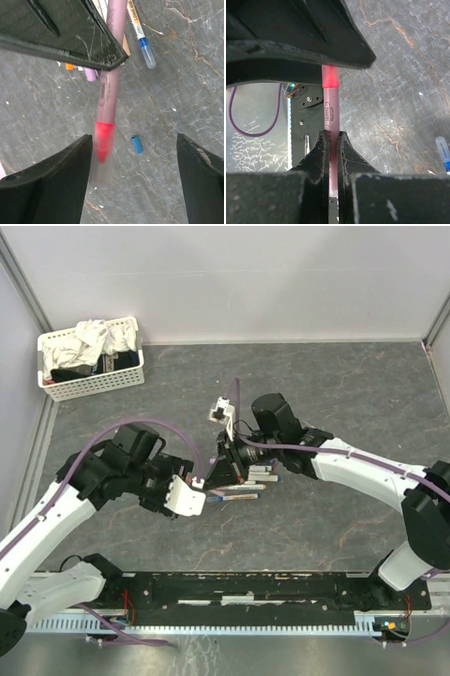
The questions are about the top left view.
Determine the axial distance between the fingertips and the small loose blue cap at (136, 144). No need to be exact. The small loose blue cap at (136, 144) is 10 centimeters ahead.
